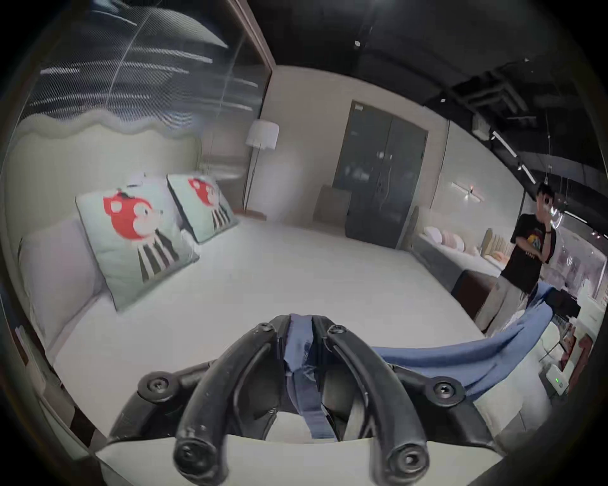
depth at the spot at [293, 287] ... 67.9 centimetres
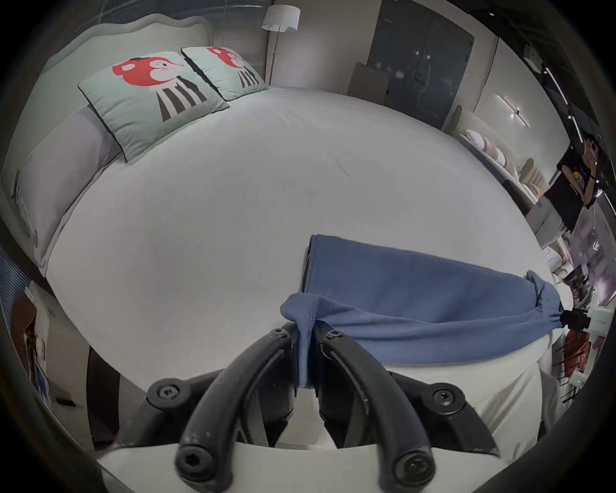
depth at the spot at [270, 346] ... 7.5 centimetres
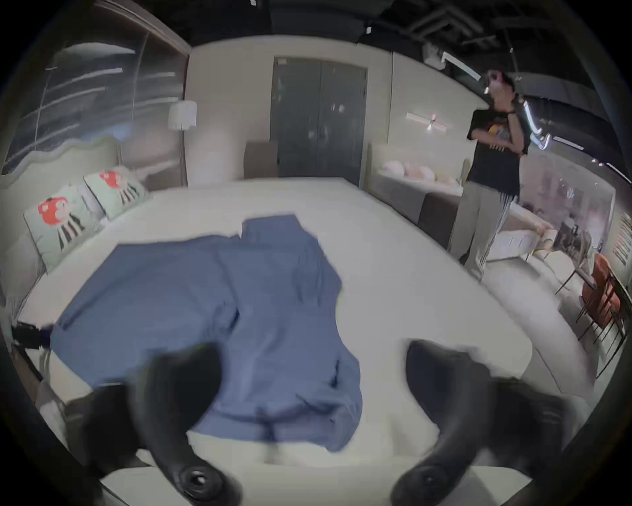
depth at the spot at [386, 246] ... 47.4 centimetres
